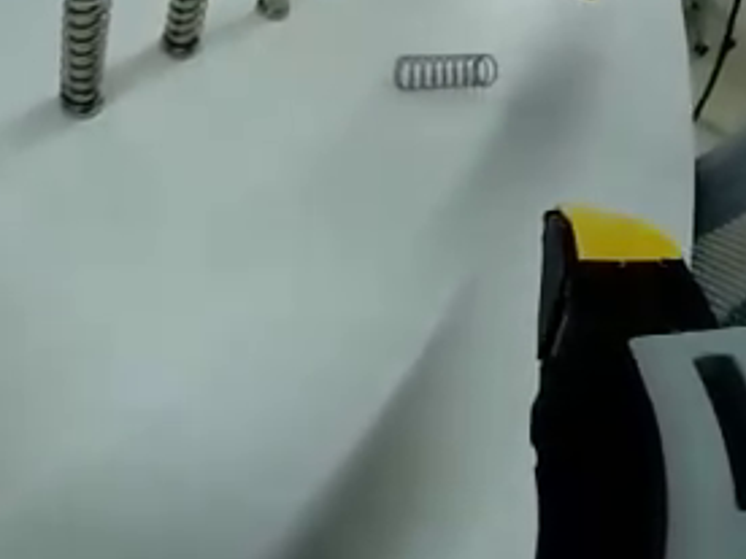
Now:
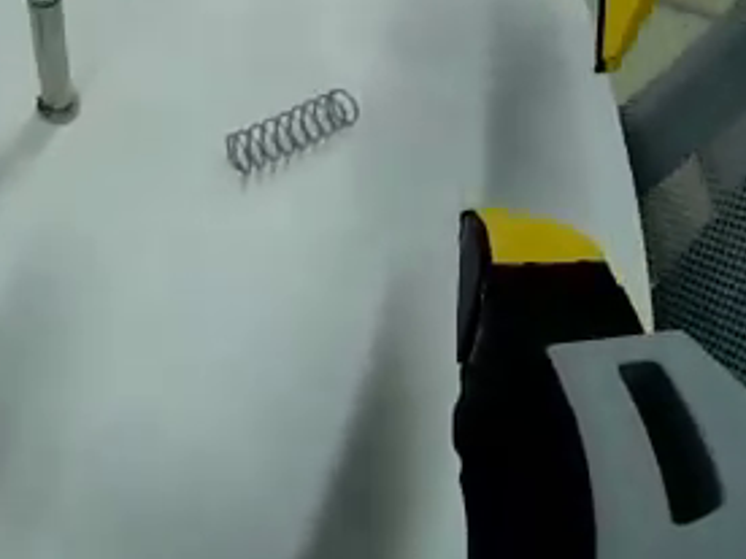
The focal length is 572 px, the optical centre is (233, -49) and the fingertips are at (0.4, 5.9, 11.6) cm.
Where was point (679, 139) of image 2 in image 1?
[741, 192]
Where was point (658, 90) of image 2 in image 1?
[731, 146]
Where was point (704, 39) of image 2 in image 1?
out of view
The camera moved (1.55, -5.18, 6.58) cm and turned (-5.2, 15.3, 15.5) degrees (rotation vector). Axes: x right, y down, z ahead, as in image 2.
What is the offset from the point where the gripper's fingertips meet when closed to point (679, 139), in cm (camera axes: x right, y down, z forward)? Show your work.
Same point in image 1: (741, 192)
Lens distortion: too large to triangulate
Estimated depth ≈ 19.8 cm
Right of the camera ≈ 21.1 cm
Down from the camera ≈ 8.8 cm
From the fingertips = (right, down, depth) - fingertips = (21.1, 8.8, 19.8) - (0.4, 5.9, 11.6) = (20.7, 2.9, 8.2) cm
Is that point where the fingertips would close? no
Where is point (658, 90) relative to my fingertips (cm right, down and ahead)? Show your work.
Same point in image 1: (731, 146)
Lens distortion: too large to triangulate
Estimated depth ≈ 21.6 cm
Right of the camera ≈ 20.7 cm
Down from the camera ≈ 6.8 cm
From the fingertips = (right, down, depth) - fingertips = (20.7, 6.8, 21.6) - (0.4, 5.9, 11.6) = (20.3, 0.9, 10.0) cm
Is that point where the fingertips would close? no
